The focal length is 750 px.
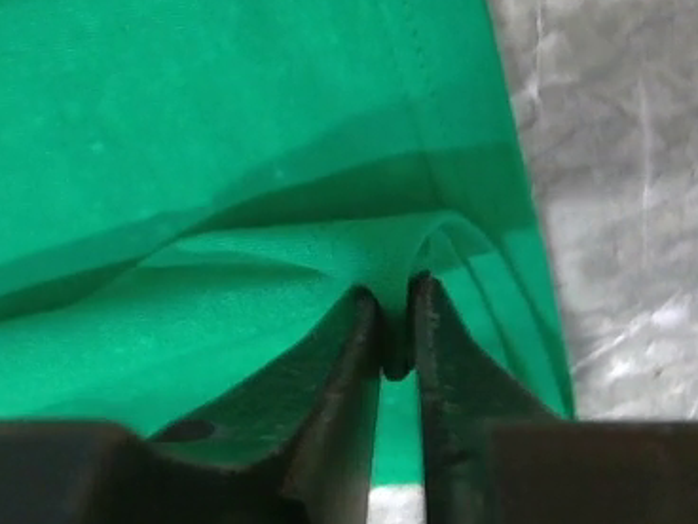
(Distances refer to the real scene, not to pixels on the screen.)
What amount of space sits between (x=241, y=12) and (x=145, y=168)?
0.138 ft

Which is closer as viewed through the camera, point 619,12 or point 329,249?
point 619,12

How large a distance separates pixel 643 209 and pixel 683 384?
5.5cm

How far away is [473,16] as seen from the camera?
0.444ft

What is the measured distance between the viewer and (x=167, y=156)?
0.524 ft

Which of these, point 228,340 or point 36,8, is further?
point 228,340

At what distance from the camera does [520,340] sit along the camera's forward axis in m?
0.178

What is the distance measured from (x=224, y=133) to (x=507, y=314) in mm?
76

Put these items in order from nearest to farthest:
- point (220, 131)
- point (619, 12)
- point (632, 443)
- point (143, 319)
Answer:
point (632, 443), point (619, 12), point (220, 131), point (143, 319)

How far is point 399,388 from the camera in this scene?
0.189 meters

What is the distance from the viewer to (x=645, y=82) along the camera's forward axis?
0.140 metres

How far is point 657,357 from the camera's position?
0.181 m

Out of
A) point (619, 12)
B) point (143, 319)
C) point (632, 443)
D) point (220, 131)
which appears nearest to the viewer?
point (632, 443)

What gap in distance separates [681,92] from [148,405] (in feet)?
0.492

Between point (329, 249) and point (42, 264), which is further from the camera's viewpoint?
point (42, 264)

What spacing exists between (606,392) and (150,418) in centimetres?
12.0

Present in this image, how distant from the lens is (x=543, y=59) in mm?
141

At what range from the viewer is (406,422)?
0.639 ft

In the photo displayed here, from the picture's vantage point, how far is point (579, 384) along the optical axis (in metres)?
0.189

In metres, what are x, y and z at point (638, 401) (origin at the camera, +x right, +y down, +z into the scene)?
(0.075, 0.036, 0.190)

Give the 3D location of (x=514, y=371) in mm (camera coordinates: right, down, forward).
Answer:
(21, 14, 95)

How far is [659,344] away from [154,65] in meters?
0.132

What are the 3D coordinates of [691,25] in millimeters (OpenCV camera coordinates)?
(65, -45, 132)
